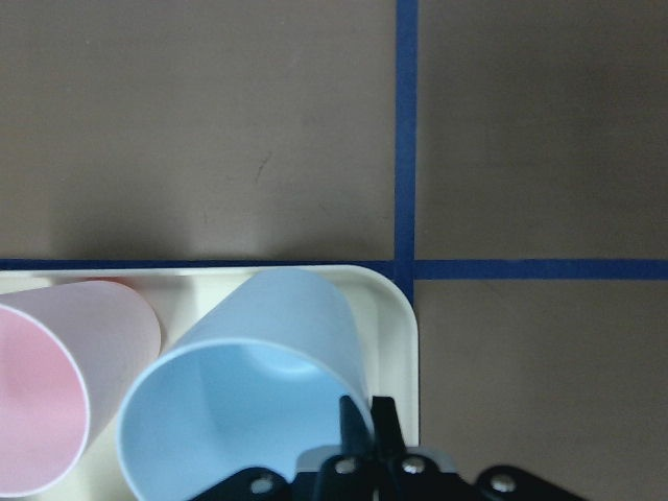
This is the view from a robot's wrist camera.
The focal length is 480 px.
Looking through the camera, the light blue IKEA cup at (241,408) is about 19.9 cm away.
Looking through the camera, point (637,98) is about 21.8 cm away.
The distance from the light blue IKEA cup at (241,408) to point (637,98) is 22.1 cm.
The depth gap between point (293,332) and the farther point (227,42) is 8.2 cm.
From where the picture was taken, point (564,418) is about 24.5 cm away.
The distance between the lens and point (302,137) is 23.3 cm.
